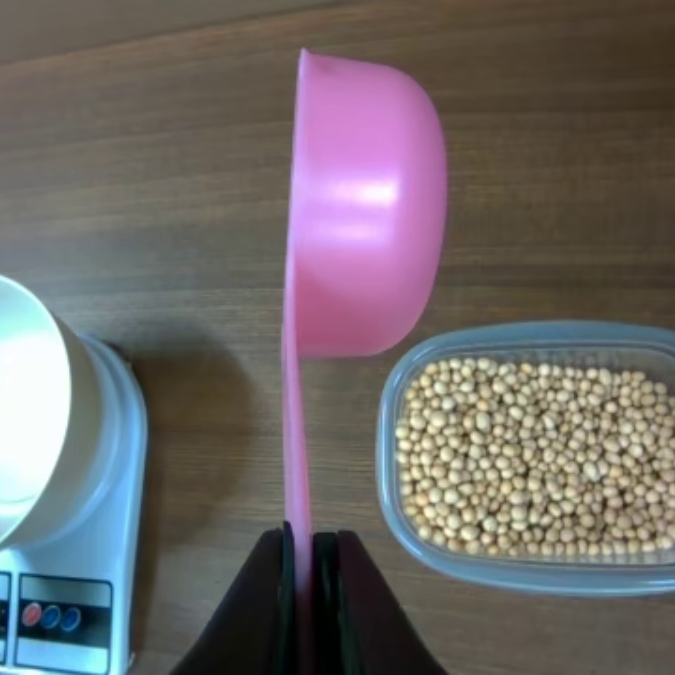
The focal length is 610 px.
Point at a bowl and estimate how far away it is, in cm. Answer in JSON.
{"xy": [563, 344], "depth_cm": 29.0}
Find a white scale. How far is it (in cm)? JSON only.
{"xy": [49, 589], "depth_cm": 37.2}
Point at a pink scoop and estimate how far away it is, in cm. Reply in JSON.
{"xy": [370, 167], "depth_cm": 11.4}
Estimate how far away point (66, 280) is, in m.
0.46
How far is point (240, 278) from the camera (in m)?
0.42
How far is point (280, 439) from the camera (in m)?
0.38
